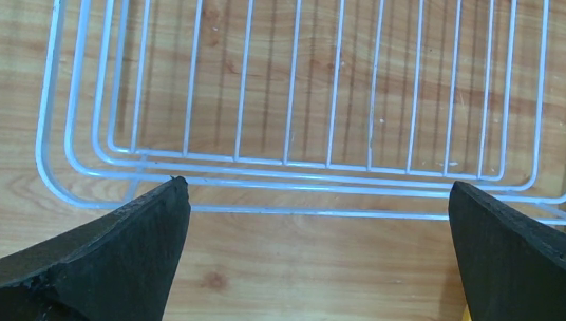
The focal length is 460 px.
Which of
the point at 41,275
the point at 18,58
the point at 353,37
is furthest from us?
the point at 353,37

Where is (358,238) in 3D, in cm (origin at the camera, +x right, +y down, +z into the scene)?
(5.5, 5.6, 33.2)

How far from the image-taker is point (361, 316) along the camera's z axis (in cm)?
33.5

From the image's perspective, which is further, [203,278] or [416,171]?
[416,171]

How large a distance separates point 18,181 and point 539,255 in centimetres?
28.1

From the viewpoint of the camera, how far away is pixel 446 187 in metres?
0.34

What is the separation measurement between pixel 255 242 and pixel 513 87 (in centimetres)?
24.5

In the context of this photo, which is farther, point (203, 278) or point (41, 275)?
point (203, 278)

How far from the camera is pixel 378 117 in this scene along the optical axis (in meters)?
0.33

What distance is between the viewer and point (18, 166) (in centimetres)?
27.9

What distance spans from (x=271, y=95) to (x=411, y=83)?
0.11 metres

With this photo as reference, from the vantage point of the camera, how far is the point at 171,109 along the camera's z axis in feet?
0.98

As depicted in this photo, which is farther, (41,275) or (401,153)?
(401,153)

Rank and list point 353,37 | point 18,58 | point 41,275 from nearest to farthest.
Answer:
point 41,275
point 18,58
point 353,37

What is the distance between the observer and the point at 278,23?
1.024 ft

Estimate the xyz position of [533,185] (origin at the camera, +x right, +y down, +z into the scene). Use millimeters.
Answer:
(212, 21, 369)

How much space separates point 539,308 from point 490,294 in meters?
0.03

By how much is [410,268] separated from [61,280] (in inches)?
11.89

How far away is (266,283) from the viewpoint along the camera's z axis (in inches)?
12.47

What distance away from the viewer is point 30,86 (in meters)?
0.28

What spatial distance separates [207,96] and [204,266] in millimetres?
111

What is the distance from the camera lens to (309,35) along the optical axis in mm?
318

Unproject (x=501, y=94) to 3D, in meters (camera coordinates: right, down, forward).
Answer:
(0.179, -0.054, 0.359)
